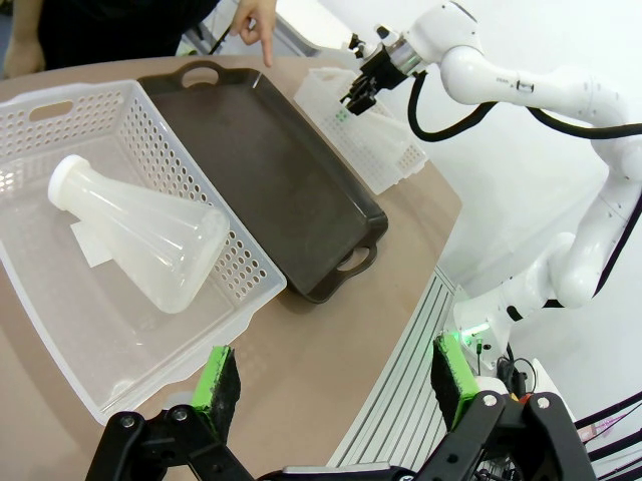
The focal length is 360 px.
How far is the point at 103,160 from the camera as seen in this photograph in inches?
13.84

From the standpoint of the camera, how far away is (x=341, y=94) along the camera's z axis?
0.838 m

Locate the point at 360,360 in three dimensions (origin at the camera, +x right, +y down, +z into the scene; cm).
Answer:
(5.1, 14.7, 44.8)

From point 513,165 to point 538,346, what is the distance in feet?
3.159

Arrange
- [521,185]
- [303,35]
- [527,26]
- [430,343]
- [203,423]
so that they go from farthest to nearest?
[521,185] → [527,26] → [303,35] → [430,343] → [203,423]

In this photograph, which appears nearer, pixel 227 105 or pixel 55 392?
pixel 55 392

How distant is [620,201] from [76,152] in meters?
0.879

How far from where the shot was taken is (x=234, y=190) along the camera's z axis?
1.513 ft

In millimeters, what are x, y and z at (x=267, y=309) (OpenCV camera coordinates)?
(-60, 71, 401)

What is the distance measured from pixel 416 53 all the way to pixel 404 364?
62.7cm

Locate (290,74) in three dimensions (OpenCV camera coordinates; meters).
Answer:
(-0.068, -0.386, 0.759)

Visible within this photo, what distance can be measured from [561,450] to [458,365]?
5.0 centimetres

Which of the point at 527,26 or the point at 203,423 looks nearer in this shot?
the point at 203,423

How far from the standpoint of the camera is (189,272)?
0.281 m

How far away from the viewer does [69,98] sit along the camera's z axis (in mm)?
281

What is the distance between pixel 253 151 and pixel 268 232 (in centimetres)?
14.7

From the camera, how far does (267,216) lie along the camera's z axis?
0.475 meters

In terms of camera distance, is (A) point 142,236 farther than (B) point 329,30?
No

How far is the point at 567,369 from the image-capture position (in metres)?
1.582

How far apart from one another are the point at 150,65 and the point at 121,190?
1.054 ft

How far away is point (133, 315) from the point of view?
0.976ft

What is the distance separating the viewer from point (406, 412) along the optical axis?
0.663 metres

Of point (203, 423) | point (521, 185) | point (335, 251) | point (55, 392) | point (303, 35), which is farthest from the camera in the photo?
point (521, 185)
